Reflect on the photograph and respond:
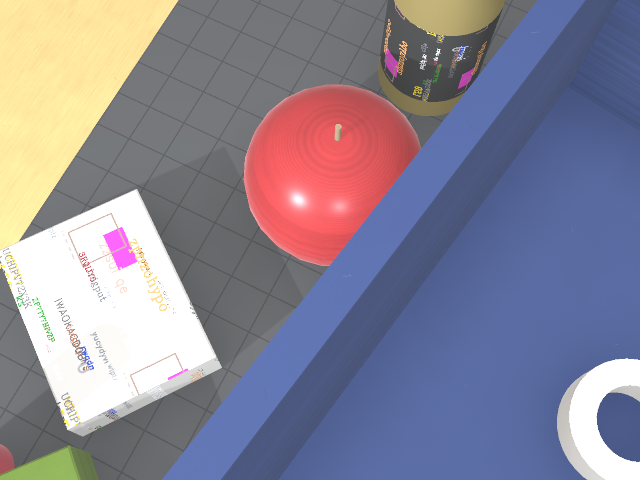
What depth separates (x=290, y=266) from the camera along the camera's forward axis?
15.68 inches

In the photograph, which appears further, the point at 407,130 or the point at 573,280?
the point at 573,280

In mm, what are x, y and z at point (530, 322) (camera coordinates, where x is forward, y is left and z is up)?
(387, -97, -38)

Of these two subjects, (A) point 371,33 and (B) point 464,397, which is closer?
(B) point 464,397

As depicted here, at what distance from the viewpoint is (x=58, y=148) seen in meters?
1.135

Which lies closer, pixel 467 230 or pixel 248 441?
pixel 248 441

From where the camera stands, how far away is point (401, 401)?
374mm

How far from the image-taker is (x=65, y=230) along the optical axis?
37.5cm

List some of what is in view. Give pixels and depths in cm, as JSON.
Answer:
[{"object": "box", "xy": [107, 313], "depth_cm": 36.2}]

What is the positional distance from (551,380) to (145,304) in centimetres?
18.5

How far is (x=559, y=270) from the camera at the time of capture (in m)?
0.396

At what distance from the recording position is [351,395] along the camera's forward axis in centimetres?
37.5

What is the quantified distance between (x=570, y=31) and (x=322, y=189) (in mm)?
114

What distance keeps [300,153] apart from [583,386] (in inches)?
6.17

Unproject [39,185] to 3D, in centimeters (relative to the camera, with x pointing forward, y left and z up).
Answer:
(111.6, 37.4, 7.3)

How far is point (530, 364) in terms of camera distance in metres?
0.381

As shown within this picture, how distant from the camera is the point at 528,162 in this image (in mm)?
415

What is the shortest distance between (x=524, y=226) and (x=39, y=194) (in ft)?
2.797
